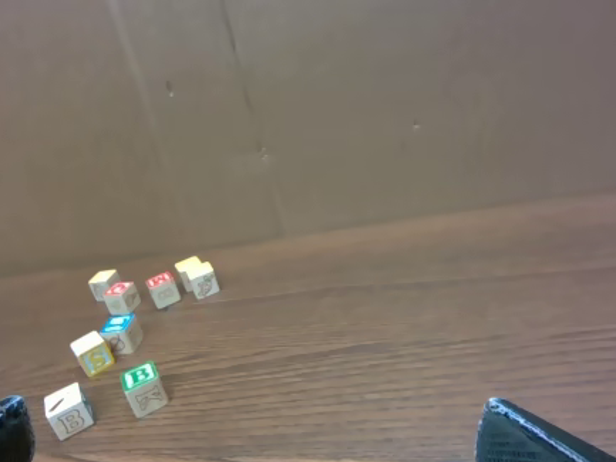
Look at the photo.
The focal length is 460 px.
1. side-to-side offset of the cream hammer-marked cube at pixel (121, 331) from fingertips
left: 0.137 metres
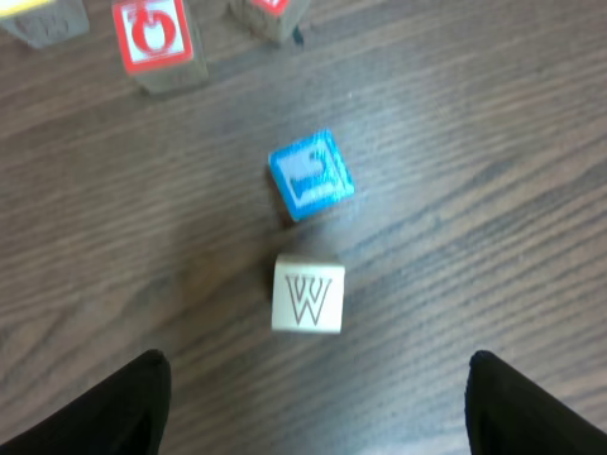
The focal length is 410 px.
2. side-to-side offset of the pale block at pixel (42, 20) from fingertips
left: 0.118 metres
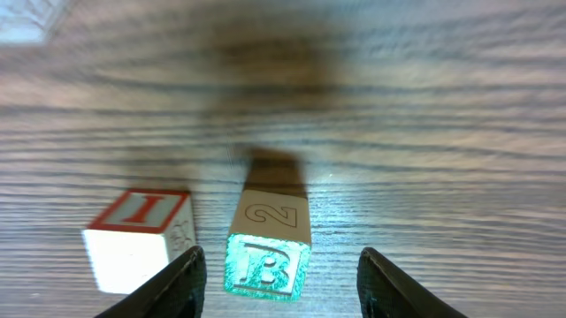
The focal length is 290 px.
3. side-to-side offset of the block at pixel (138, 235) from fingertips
left: 0.051 metres
